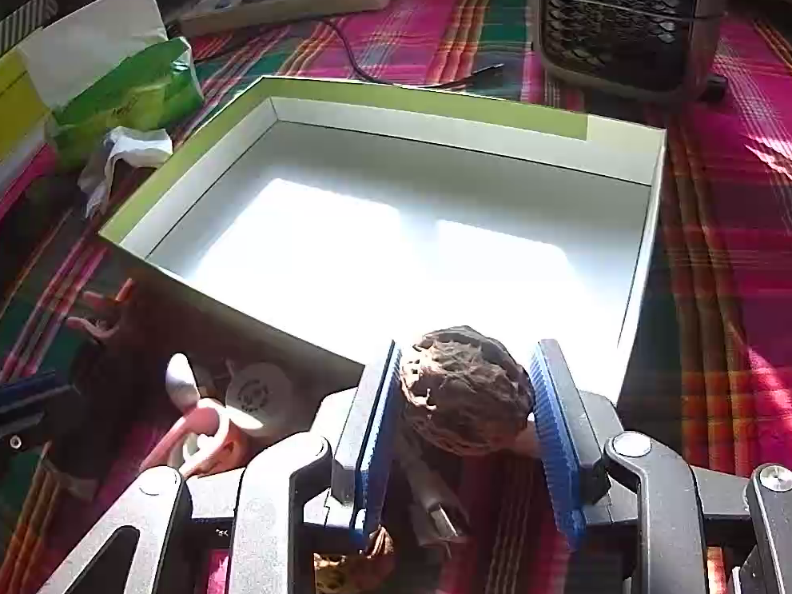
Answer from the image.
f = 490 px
the walnut @ (471, 397) width (real) (cm) = 3.1
depth reading for the walnut @ (471, 397) (cm) = 9.8
